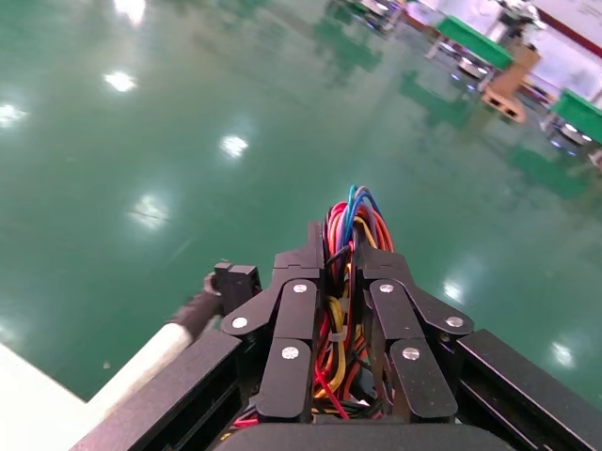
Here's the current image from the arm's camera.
depth separation the spot at pixel 124,278 to the spot at pixel 213,104 - 1.0 meters
farther from lens, the spot at pixel 103,66 or the spot at pixel 226,50 - the spot at pixel 226,50
depth separation the spot at pixel 163,313 to the spot at pixel 534,24 - 4.0 meters
